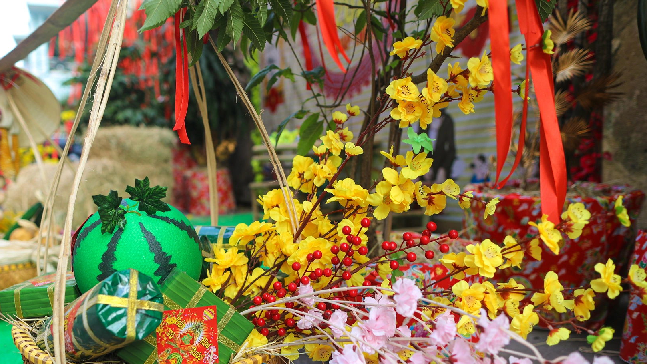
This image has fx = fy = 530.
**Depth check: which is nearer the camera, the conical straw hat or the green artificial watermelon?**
The green artificial watermelon.

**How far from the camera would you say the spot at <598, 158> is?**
Roughly 1.75 meters.

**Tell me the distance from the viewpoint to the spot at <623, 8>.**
Roughly 1.64 meters.

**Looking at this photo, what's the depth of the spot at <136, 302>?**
Roughly 0.75 meters.

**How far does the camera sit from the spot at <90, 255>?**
Roughly 0.90 meters.

